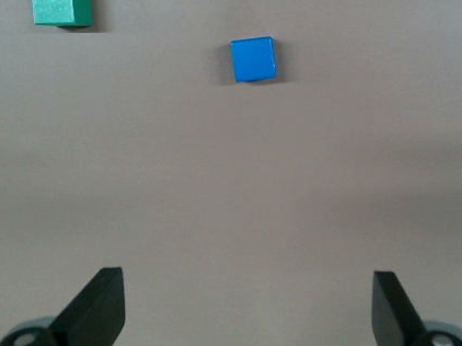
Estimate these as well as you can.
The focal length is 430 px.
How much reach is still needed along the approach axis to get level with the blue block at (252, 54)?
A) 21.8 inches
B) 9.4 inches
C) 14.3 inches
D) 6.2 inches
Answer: C
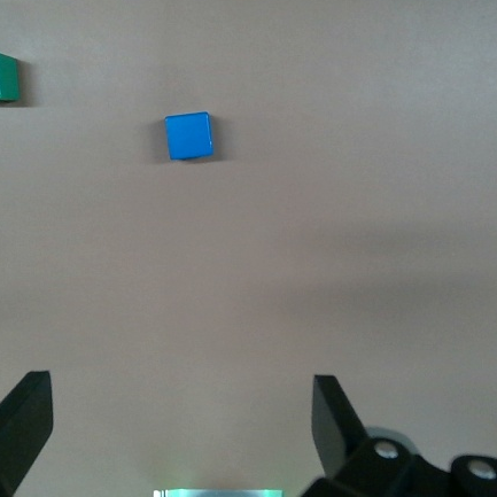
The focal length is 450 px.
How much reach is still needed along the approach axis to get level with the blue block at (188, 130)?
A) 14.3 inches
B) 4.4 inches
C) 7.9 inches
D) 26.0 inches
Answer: A
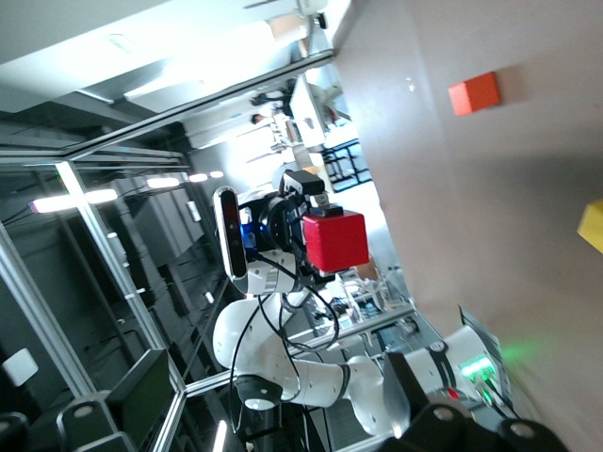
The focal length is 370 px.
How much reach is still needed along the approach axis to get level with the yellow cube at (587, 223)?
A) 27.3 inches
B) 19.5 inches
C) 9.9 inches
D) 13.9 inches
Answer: C
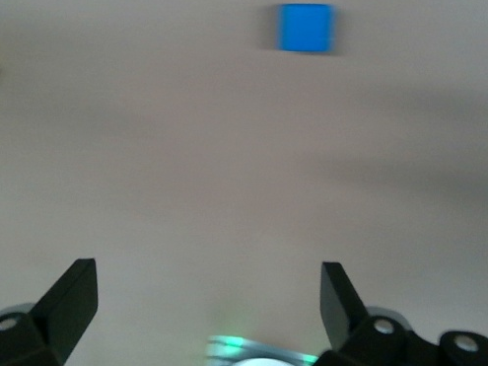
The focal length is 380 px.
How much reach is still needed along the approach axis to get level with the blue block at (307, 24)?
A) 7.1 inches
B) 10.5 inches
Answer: B
